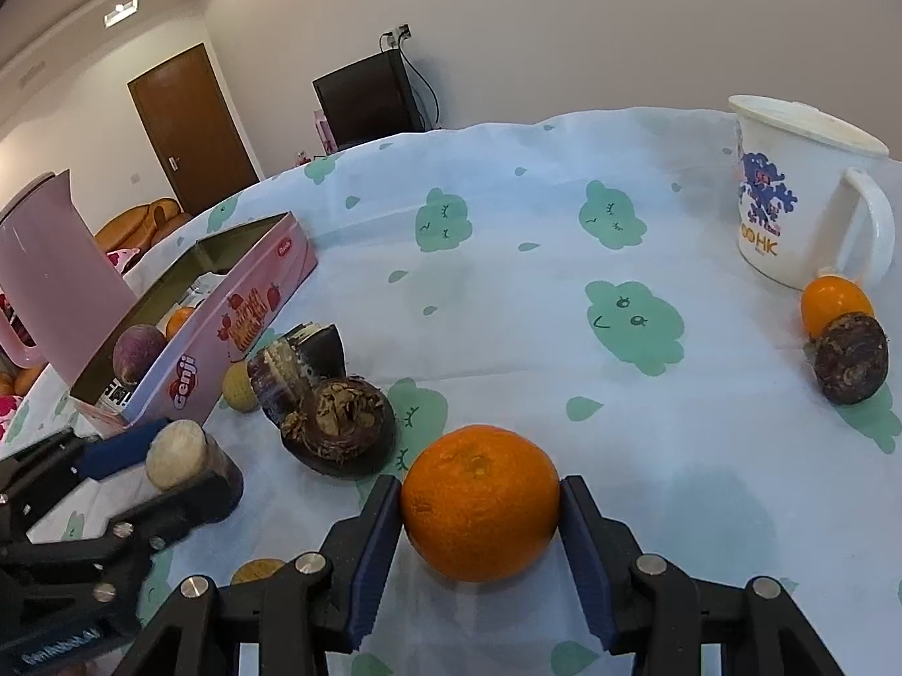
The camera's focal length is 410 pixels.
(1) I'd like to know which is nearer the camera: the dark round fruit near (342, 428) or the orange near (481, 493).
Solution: The closer one is the orange.
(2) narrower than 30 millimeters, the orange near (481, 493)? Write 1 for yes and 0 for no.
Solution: 0
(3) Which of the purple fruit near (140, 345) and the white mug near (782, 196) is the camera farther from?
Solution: The purple fruit is the more distant one.
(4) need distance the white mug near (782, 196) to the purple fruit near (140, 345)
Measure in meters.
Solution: Best guess: 0.399 meters.
